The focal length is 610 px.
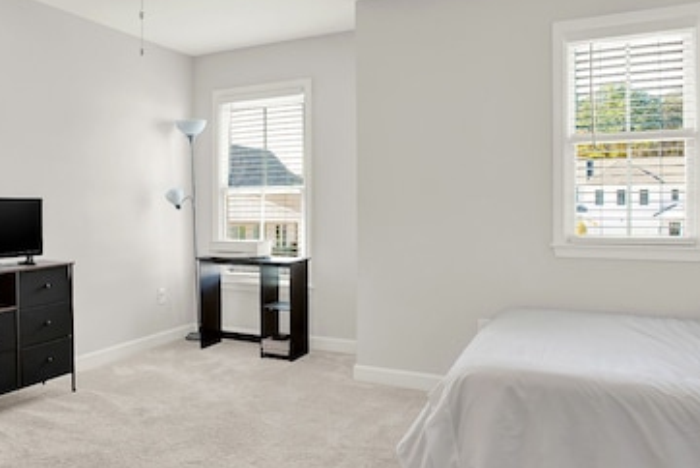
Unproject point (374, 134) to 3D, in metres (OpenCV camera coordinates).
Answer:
(0.15, -0.71, 4.37)

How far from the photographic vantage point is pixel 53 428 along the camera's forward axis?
10.9 feet

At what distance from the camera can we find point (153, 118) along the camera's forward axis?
5.23 m

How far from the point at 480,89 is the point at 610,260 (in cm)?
129

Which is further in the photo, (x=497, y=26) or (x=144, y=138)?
(x=144, y=138)

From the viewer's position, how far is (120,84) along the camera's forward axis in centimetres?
484

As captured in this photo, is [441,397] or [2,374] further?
[2,374]

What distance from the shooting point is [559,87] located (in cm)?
390

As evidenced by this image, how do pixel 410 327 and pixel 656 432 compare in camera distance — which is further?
pixel 410 327

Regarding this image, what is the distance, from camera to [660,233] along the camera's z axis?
3.77 metres

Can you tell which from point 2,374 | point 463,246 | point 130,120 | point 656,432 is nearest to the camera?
point 656,432

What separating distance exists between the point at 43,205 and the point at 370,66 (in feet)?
8.31

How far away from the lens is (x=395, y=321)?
438 centimetres

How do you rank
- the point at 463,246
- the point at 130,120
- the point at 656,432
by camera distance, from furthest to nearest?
the point at 130,120 → the point at 463,246 → the point at 656,432

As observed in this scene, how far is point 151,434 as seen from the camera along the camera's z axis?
329cm

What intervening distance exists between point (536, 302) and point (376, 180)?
1.30 meters

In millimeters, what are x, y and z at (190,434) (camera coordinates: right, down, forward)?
(-879, 1090, 3309)

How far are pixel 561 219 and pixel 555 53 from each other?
1.01 metres

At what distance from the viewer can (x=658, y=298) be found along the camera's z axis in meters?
3.78

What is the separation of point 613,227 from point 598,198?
189 millimetres

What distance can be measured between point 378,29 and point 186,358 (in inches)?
115

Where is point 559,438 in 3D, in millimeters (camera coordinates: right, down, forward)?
(762, 754, 2453)

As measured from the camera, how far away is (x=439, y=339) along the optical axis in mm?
4271
